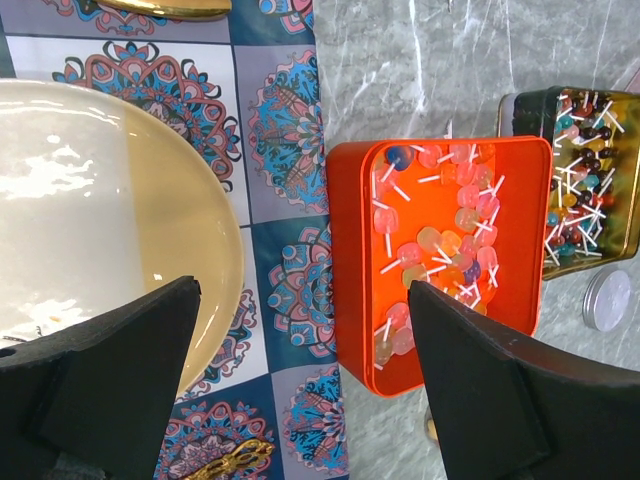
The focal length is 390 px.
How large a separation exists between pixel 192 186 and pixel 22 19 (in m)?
0.115

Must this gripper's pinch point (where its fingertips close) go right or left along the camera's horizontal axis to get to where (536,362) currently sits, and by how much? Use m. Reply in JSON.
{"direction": "right", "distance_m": 0.047}

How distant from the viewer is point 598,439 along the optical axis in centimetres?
5.4

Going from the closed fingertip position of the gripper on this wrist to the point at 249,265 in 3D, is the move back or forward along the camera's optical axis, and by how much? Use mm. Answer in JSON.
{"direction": "forward", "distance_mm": 127}

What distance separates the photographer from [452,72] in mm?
329

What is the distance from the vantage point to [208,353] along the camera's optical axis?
0.860ft

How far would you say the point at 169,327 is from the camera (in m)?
0.121

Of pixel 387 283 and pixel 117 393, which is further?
pixel 387 283

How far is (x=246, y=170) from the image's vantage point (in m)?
0.262

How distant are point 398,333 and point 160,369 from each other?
25.8 centimetres

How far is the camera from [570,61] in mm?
395

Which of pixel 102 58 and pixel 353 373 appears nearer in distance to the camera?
pixel 102 58

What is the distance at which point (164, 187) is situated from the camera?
0.233m

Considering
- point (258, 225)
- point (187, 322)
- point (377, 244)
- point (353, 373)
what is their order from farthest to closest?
point (377, 244), point (353, 373), point (258, 225), point (187, 322)

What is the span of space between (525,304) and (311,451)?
9.16 inches

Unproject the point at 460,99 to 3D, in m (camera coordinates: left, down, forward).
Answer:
(-0.123, -0.124, 0.338)

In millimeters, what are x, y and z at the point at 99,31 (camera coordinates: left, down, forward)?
(119, -115, 210)

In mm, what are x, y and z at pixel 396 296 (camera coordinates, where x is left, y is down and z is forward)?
(-67, 47, 339)

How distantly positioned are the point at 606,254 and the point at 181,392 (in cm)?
46.1

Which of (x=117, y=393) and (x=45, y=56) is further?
(x=45, y=56)

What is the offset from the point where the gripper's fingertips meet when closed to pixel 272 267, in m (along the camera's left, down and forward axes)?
(0.028, 0.000, 0.135)

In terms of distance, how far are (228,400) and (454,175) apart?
0.260 metres

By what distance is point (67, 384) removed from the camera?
73 millimetres

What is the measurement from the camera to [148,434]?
10.8 centimetres

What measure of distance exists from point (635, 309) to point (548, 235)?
0.949 feet

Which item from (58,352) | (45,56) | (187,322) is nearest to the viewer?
(58,352)

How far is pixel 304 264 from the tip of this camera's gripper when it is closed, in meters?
0.142
